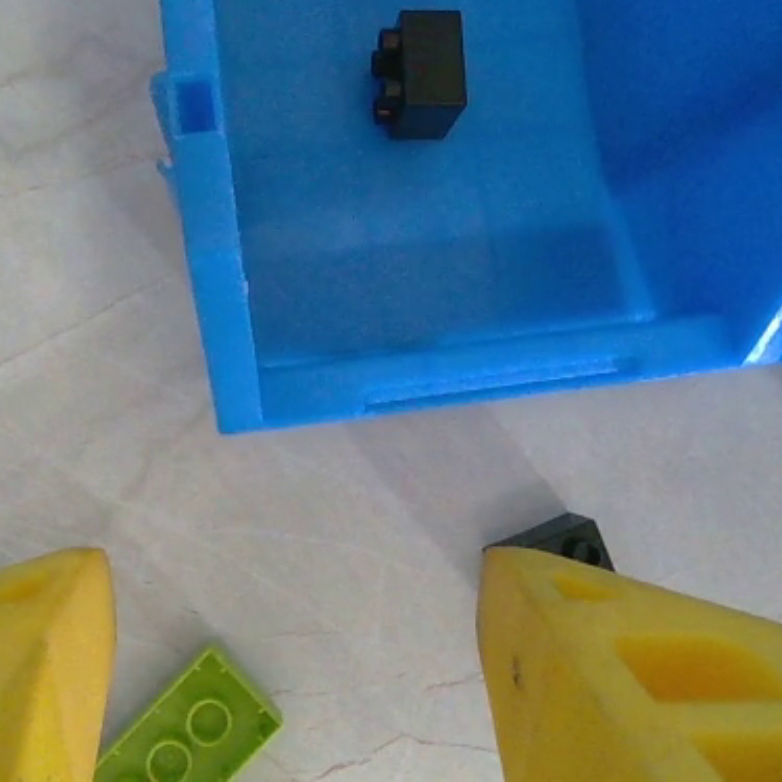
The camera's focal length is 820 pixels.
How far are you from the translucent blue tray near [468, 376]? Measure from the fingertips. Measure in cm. 13.1
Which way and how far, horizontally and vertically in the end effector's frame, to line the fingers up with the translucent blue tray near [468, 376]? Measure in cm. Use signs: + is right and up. 4.7, -4.4
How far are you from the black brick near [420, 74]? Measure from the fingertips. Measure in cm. 19.1
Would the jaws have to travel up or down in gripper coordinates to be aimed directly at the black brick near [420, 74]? up
